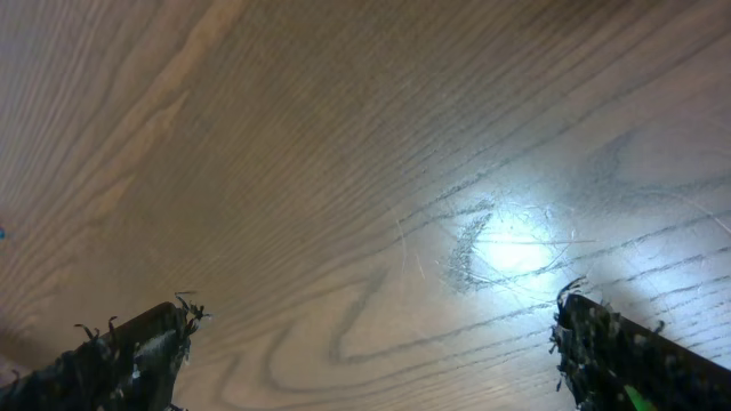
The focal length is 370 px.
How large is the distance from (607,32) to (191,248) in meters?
0.321

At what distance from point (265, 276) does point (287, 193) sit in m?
0.083

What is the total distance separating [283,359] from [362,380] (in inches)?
3.03

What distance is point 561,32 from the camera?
166mm

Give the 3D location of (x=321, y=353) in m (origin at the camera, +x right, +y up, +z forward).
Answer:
(-0.035, -0.127, 0.315)

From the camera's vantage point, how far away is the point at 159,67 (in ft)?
0.835

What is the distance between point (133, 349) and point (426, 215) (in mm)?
178

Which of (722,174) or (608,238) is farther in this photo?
(608,238)

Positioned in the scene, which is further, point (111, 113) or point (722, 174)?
point (111, 113)

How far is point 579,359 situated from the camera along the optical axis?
0.086 m

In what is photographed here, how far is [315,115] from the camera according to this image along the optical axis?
227mm

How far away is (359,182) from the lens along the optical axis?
0.770 ft

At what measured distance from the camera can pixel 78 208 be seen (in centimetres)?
35.8

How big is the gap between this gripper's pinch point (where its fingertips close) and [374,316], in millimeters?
189

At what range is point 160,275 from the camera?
1.157 ft

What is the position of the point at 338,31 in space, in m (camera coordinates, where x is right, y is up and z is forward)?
(-0.013, 0.094, 0.201)

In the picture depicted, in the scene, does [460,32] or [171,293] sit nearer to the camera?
[460,32]

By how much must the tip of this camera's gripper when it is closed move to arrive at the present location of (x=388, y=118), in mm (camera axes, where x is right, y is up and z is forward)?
(15, 84, 116)

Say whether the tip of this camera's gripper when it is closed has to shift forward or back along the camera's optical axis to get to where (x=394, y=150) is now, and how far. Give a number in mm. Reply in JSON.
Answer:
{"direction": "forward", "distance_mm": 123}

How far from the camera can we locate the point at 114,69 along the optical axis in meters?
0.270

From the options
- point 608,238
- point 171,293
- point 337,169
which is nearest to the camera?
point 608,238

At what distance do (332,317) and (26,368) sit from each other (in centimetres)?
61.0

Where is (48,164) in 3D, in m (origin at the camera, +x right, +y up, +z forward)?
(-0.296, 0.037, 0.346)

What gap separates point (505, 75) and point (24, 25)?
0.355 m

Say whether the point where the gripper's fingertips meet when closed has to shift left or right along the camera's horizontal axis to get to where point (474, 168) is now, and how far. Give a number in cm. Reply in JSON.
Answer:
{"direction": "right", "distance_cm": 6.2}

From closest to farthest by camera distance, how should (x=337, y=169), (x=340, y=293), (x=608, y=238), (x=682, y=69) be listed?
1. (x=682, y=69)
2. (x=608, y=238)
3. (x=337, y=169)
4. (x=340, y=293)

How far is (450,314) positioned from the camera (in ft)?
0.823
